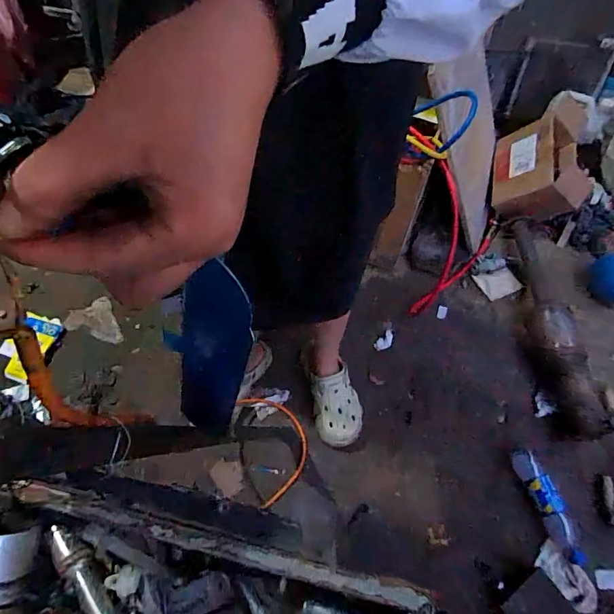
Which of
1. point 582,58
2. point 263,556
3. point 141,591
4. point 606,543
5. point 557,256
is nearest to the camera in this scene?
point 263,556

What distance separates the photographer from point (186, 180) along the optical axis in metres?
0.154

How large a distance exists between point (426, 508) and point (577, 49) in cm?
151.7

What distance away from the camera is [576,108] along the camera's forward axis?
1366mm

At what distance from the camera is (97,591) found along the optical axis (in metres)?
0.268

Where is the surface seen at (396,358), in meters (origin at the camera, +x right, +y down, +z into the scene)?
(0.240, 0.138, 1.154)

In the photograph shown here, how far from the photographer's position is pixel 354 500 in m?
0.963

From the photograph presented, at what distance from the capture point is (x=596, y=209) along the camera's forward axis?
1.365 m

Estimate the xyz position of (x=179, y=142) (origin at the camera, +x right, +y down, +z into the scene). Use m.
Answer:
(-0.045, -0.057, 0.150)

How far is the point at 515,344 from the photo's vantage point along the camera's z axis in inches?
46.20

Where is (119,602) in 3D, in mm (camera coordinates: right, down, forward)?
(-121, 191, 276)

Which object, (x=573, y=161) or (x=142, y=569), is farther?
(x=573, y=161)

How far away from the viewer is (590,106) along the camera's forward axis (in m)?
1.366

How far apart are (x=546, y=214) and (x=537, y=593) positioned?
3.415ft

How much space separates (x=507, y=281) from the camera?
4.152ft

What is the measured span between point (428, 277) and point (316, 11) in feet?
3.729

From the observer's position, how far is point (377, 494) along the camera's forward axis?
3.223 ft

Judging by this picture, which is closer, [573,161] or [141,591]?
[141,591]

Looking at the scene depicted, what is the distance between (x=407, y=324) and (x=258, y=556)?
1.009 metres

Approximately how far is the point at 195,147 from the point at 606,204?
5.312 feet

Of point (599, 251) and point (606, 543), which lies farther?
point (599, 251)

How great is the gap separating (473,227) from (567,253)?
0.905 ft

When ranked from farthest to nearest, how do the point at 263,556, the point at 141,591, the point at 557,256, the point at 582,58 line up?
the point at 582,58
the point at 557,256
the point at 141,591
the point at 263,556
